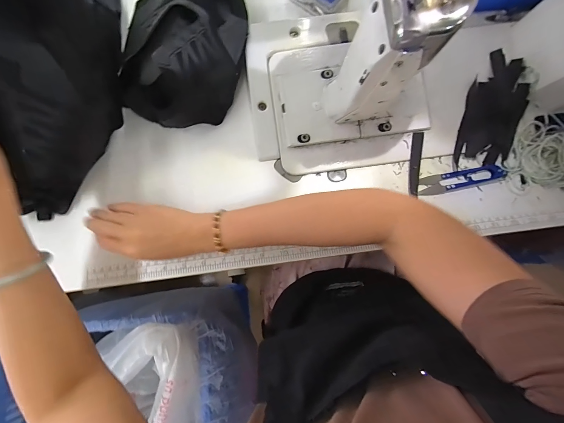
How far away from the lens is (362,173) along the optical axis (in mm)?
382

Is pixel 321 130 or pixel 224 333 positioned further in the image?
pixel 224 333

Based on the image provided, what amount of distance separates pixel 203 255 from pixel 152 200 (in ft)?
0.341

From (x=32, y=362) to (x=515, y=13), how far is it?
0.717 metres

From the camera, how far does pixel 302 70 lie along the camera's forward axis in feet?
1.273

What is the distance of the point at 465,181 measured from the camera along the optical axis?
377 millimetres

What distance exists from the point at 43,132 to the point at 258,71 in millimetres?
275

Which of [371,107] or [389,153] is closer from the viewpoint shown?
[371,107]

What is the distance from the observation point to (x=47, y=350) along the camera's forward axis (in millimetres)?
269

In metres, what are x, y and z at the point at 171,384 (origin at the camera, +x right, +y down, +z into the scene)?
(-0.177, 0.277, 0.441)

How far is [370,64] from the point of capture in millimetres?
253

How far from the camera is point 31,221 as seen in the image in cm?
36.6

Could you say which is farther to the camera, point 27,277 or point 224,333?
point 224,333

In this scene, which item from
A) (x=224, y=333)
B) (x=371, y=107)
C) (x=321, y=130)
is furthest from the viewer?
(x=224, y=333)

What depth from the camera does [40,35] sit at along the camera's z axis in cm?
27.4

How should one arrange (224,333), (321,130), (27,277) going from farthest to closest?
(224,333) > (321,130) > (27,277)

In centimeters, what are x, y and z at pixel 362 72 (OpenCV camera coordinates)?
(7.8, -13.5, 26.7)

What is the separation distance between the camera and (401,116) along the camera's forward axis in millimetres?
380

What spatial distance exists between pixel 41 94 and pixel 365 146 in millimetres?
386

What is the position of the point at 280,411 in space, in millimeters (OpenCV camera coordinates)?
(-1, 165, 227)

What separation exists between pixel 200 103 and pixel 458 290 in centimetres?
36.4

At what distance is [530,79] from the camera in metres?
0.381

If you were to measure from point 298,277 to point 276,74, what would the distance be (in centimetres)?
35.9
